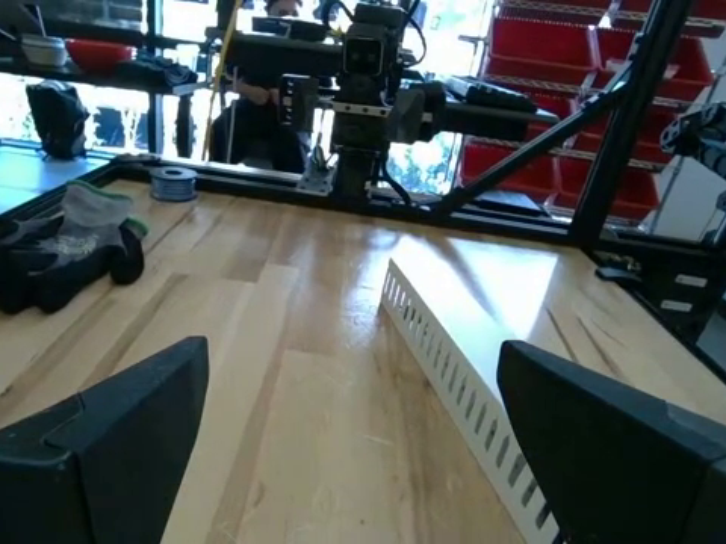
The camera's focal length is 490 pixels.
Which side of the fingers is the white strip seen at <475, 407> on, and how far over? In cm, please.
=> That's 9.9 centimetres right.
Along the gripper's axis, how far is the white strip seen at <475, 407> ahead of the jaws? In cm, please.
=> 18.4 centimetres forward.
